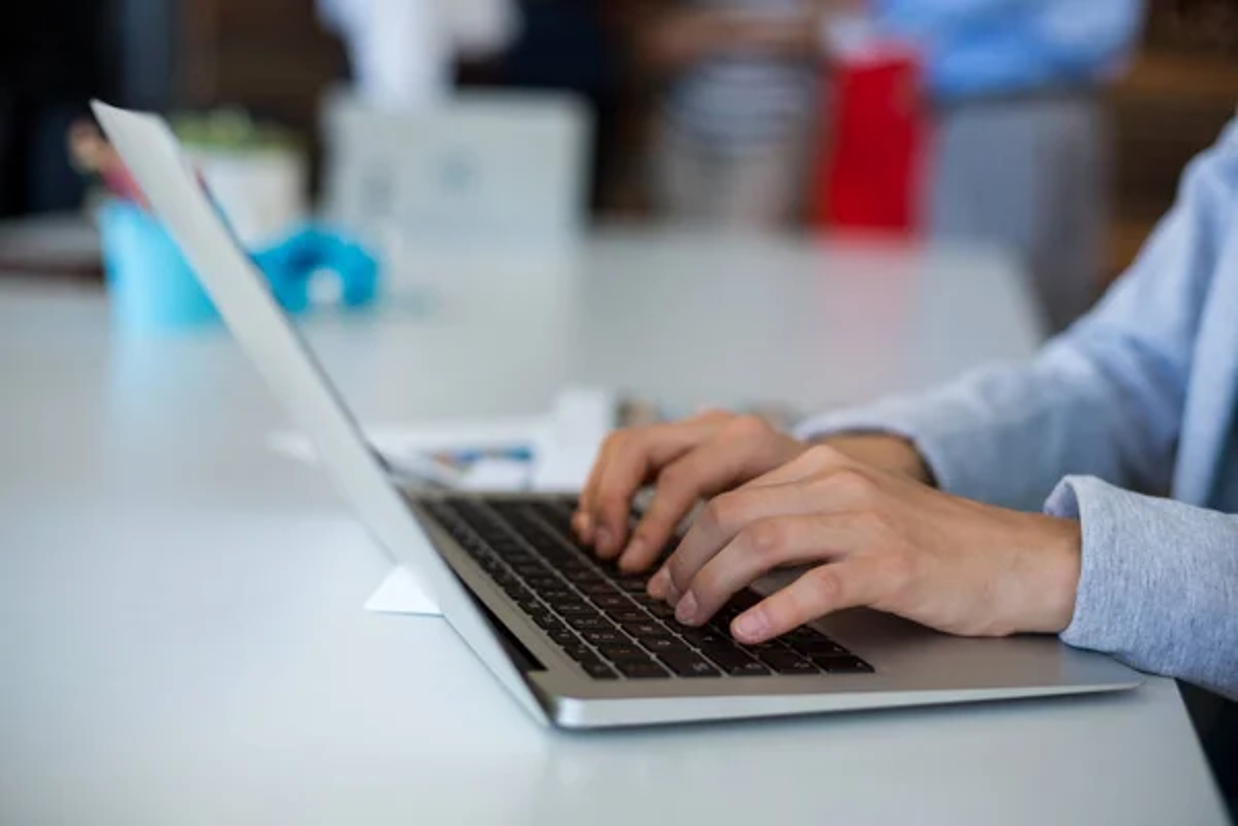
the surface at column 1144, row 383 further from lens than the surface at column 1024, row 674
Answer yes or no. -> yes
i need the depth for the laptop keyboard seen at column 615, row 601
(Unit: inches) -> 33.9
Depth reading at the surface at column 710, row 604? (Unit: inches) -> 32.8
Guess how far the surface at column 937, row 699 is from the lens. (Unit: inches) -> 31.4
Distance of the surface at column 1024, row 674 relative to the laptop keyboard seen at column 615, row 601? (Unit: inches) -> 5.3
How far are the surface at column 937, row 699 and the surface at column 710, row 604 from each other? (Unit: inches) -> 3.1
